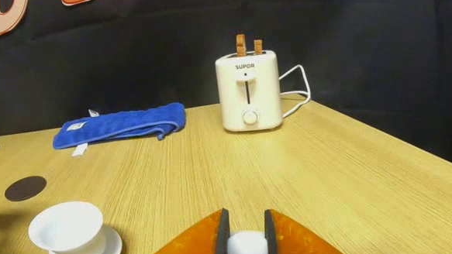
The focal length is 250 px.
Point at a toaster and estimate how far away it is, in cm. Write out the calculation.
Position in the image: (248, 92)
Endpoints: (217, 87), (279, 79)
Size in pixels = sqrt((279 - 217)**2 + (87 - 79)**2) = 63 px
Real size ~ 12.6 cm
Distance = focal length * real size / size in pixels = 250 * 12.6 / 63 = 50.0 cm
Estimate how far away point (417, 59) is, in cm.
63.3
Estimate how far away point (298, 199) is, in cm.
27.0
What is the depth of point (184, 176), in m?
0.355
